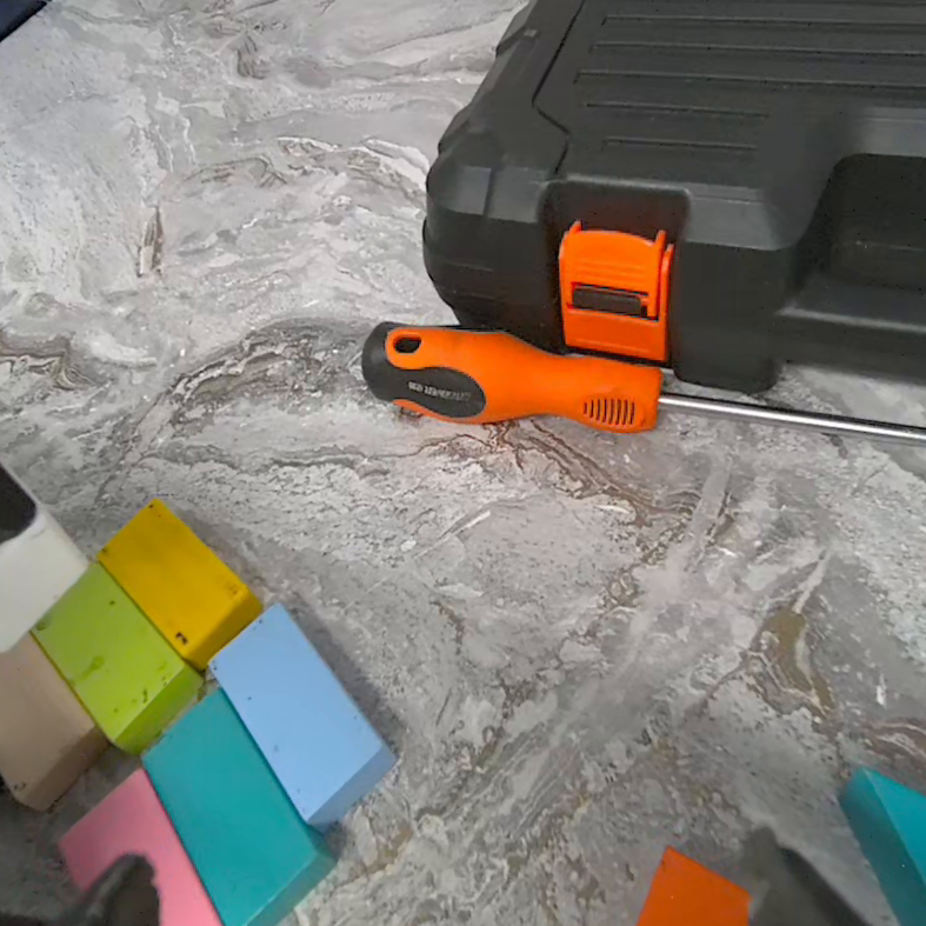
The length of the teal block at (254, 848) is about 0.063 m.
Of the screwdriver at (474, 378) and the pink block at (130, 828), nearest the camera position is the pink block.
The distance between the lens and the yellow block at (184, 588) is 0.271 m.
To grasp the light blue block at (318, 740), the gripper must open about 0.029 m.
